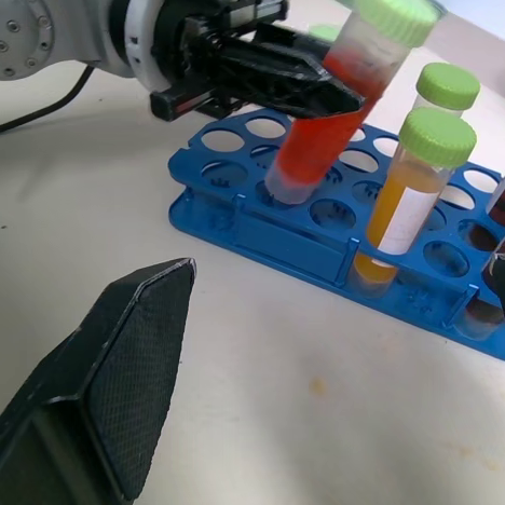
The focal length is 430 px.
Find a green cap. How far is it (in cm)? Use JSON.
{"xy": [434, 135], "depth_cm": 19.2}
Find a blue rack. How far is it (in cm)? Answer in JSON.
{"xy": [312, 240], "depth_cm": 24.9}
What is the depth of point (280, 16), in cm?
23.6
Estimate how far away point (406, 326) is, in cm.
26.1
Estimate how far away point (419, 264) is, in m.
0.24
